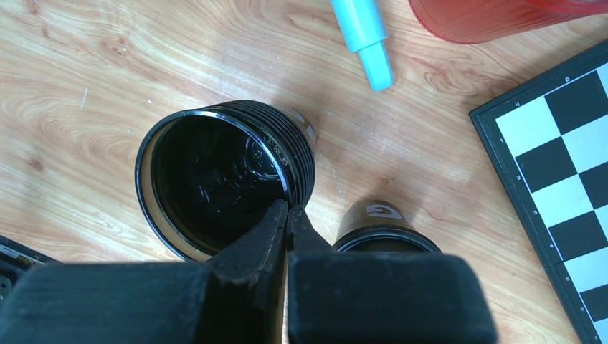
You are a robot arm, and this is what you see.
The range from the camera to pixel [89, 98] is 30.5 cm.
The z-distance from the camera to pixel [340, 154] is 28.6 cm.
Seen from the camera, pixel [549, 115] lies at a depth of 23.4 cm.
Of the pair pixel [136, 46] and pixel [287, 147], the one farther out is pixel [136, 46].
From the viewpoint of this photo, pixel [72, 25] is 28.5 cm away.
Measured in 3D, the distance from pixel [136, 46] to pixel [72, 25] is 6.5 cm.
